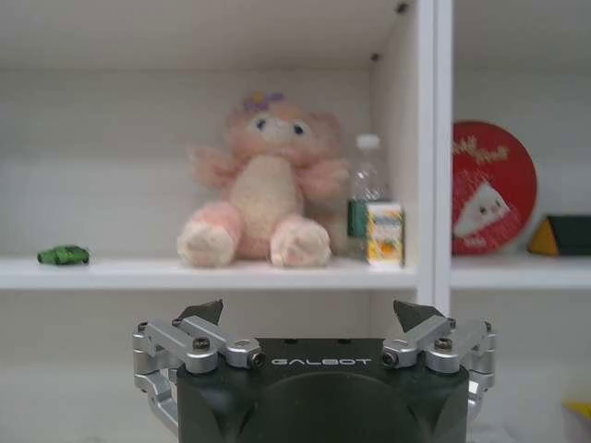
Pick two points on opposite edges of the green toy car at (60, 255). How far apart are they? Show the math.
Physical size ≈ 7.2 cm
Opposite edges: (37, 255), (90, 255)
Size in the image = 90 - 37 = 53 px
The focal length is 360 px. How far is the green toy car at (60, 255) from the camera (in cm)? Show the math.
Depth = focal length · physical size / size in the image = 360 · 7.2 / 53 = 48.9 cm
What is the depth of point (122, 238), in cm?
64.4
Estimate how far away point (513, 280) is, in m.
0.41
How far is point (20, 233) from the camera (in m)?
0.64
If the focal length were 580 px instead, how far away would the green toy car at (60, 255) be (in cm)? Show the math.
Depth = focal length · physical size / size in the image = 580 · 7.2 / 53 = 78.8 cm
